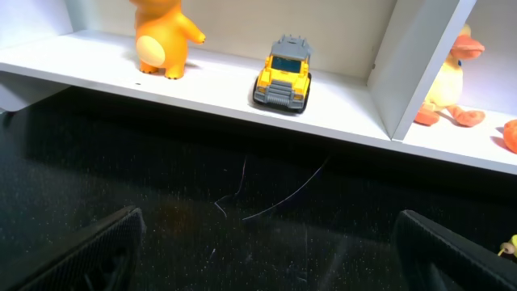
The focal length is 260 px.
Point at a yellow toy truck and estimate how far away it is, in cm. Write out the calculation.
Pixel: (284, 73)
Endpoints: (264, 67), (310, 78)
Apparent size = sqrt((310 - 264)^2 + (78 - 67)^2) = 47 px
Actual size ≈ 5.3 cm
Distance from the camera = focal length * actual size / apparent size = 260 * 5.3 / 47 = 29.3 cm
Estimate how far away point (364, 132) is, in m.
0.291
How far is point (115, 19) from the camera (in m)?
0.470
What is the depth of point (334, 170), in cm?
38.5
